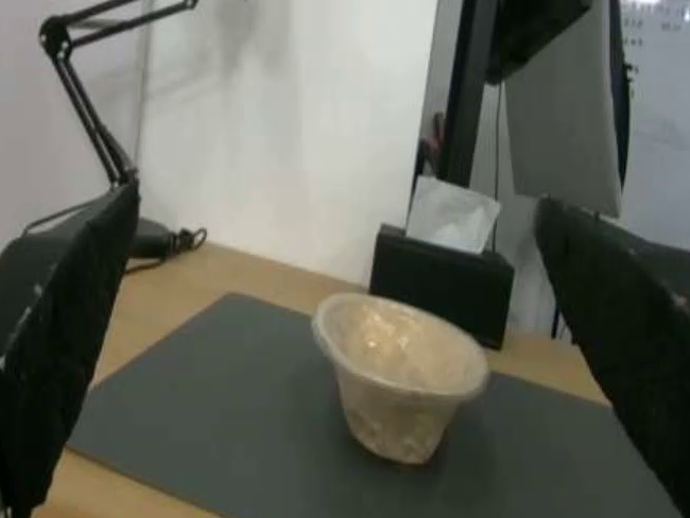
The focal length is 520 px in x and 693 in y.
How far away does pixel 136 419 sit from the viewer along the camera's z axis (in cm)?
40.4

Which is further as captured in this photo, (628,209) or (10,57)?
(628,209)

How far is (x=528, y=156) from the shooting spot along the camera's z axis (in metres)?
2.049

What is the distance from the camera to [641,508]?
0.460m

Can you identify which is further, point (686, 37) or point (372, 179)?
point (686, 37)

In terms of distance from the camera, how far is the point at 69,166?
0.955 meters

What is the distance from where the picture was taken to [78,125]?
94.6cm

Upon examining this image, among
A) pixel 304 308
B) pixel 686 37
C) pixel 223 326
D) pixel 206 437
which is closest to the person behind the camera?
pixel 206 437

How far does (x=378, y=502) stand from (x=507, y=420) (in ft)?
0.714

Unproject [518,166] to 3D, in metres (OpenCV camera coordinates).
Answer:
(0.681, -0.279, 2.108)

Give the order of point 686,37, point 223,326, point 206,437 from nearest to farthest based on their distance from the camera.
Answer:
point 206,437 → point 223,326 → point 686,37

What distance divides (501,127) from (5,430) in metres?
2.863

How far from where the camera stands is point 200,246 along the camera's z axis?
35.70 inches

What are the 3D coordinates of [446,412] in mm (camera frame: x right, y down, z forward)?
(76, 87, 408)

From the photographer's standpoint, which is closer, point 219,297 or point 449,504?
point 449,504

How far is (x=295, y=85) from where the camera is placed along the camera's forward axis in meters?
0.911

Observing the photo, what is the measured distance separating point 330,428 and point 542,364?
40.2 cm

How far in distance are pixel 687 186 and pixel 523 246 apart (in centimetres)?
77.4

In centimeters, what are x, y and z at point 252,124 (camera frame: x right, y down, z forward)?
(-17.2, -18.4, 92.6)

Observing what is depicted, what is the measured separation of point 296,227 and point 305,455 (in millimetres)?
547

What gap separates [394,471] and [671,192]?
108.68 inches

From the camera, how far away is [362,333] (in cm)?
53.2

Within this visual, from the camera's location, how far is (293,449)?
0.420m
